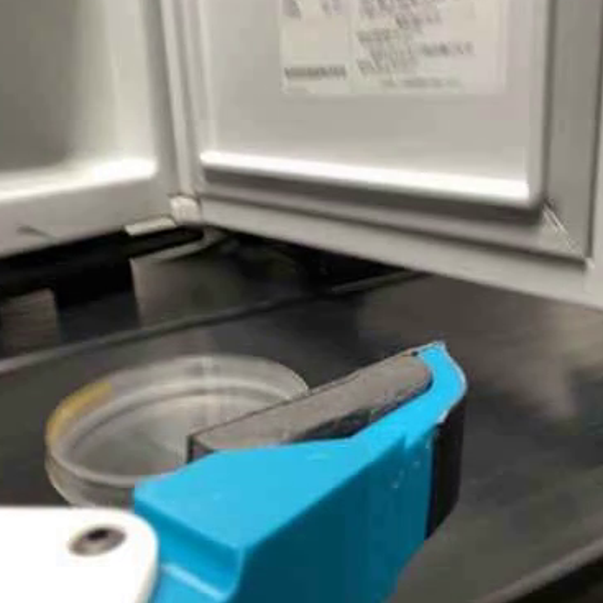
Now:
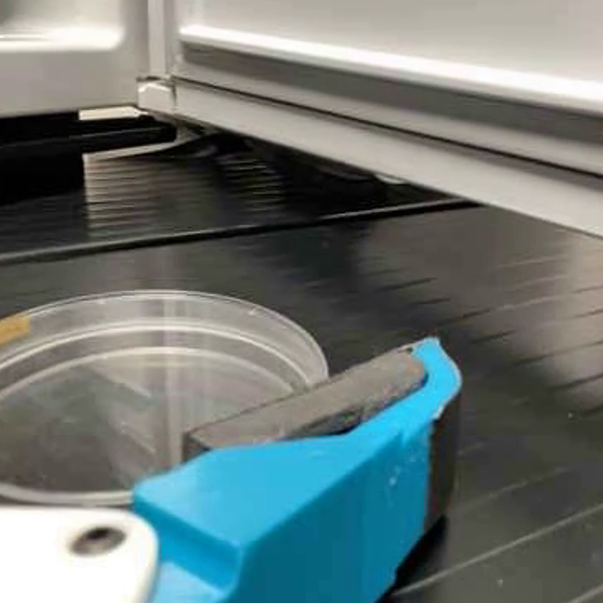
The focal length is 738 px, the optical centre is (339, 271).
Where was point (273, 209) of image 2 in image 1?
[283, 290]
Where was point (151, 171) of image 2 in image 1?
[187, 270]
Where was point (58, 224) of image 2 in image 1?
[117, 318]
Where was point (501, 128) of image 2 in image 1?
[435, 216]
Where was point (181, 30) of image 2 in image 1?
[201, 158]
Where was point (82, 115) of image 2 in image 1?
[130, 230]
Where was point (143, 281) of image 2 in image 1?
[186, 352]
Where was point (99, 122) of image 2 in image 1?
[143, 235]
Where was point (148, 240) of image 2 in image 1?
[187, 324]
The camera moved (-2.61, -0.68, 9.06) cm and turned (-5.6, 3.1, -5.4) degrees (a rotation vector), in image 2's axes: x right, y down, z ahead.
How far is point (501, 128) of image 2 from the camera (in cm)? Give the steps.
Same point in image 1: (435, 216)
Lens distortion: small
Without the rotation = (435, 216) rotated by (5.6, -3.1, 5.4) degrees = (404, 151)
Disparity in x = 404 - 501 = -97 px
Pixels from centre = 404 - 339 = 65 px
Depth = (focal length * move right - pixels from centre * move ahead) / disparity = (738 * (-2.61) - 65 * 9.06) / (-97) = (-1926.18 - 588.9) / (-97) = -2515.08 / (-97) = 25.9 cm
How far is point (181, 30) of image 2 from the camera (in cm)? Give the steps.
Same point in image 1: (201, 158)
Lens distortion: small
Without the rotation = (201, 158) rotated by (5.6, -3.1, 5.4) degrees = (171, 66)
Disparity in y = 66 - 30 = 36 px
Pixels from centre = 66 - 271 = -205 px
Depth = (focal length * move down - pixels from centre * move ahead) / disparity = (738 * (-0.68) - (-205) * 9.06) / 36 = (-501.84 - (-1857.3)) / 36 = 1355.46 / 36 = 37.7 cm
